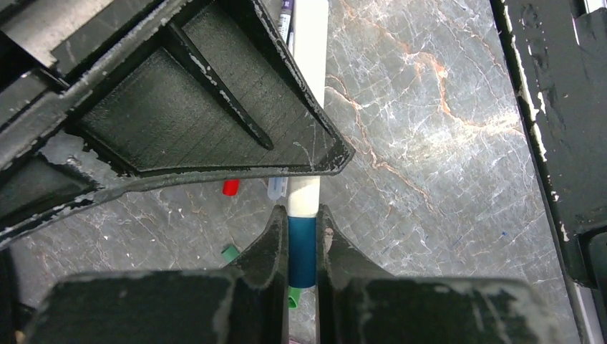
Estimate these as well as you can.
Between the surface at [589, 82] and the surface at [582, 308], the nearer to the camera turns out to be the surface at [589, 82].
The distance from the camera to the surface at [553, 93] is 22cm.
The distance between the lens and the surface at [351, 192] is 25cm.
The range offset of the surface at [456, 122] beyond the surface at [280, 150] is 12cm.
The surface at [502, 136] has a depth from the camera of 23cm.
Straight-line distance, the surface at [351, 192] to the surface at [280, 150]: 15cm.
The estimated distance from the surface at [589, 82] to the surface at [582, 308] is 18cm.
